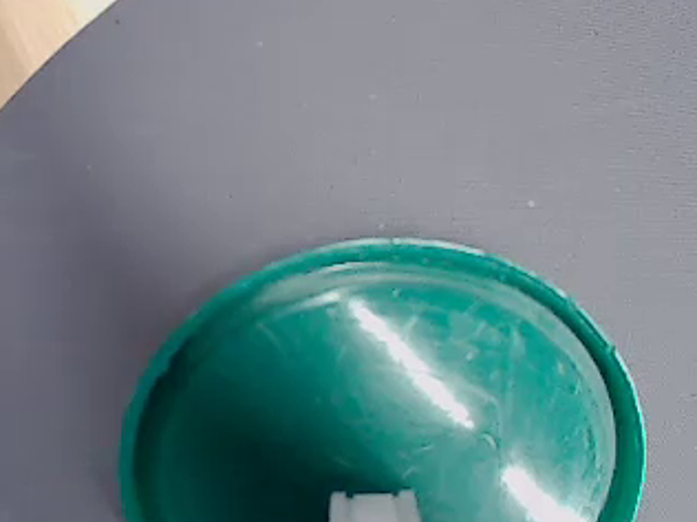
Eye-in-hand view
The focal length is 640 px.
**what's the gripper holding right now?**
nothing that i can see

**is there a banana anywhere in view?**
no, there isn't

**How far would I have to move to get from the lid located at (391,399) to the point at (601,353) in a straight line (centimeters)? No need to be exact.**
3 cm

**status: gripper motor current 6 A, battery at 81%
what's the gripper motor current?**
the gripper motor current is 6 A.

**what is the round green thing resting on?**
it's resting on a gray surface.

